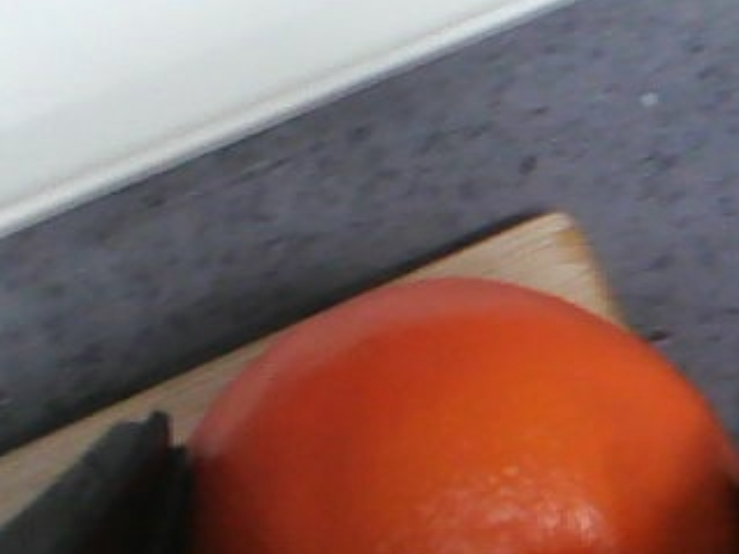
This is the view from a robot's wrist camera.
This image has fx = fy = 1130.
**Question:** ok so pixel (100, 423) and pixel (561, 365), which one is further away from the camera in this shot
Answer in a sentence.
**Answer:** In this photo, of pixel (100, 423) and pixel (561, 365), the more distant one is pixel (100, 423).

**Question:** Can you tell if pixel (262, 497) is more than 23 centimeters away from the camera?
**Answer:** no

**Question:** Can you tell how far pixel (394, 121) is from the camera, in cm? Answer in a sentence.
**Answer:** Pixel (394, 121) lies at roughly 22 centimeters from the camera.

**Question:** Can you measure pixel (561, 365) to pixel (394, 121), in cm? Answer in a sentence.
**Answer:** The segment joining pixel (561, 365) and pixel (394, 121) has a length of 11 centimeters.

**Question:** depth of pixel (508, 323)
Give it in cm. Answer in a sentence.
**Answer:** Pixel (508, 323) has a depth from the camera of 12 centimeters.

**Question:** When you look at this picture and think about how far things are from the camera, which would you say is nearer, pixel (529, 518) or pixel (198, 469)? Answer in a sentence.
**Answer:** From the camera's viewpoint, the closer of pixel (529, 518) and pixel (198, 469) is pixel (529, 518).

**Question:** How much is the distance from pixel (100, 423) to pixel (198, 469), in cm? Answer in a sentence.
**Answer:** The 3D distance between pixel (100, 423) and pixel (198, 469) comes to 7 centimeters.

